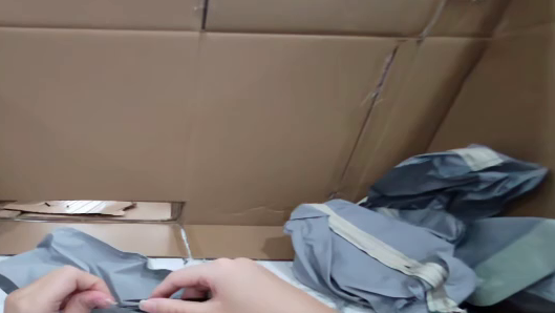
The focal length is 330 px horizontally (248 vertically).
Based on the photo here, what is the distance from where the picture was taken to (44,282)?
0.159m

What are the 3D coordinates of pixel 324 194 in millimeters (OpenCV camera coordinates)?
(96, 104, 770)

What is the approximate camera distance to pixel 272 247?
0.621 m

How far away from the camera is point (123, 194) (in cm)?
63.7

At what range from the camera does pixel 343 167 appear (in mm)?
762

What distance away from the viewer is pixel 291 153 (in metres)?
0.718

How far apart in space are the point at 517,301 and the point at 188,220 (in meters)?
0.500

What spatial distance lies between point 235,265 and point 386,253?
0.396 metres

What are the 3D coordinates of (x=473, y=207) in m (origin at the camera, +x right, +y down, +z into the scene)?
(0.279, 0.113, 0.631)

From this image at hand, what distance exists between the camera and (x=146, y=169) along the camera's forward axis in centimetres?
63.5

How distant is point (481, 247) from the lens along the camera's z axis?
1.801ft

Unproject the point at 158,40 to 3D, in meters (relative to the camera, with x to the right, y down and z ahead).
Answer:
(-0.190, -0.243, 0.592)

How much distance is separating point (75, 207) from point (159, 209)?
207 mm

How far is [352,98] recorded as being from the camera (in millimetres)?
721

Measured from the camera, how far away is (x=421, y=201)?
2.298 feet

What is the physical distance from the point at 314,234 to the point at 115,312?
0.406m
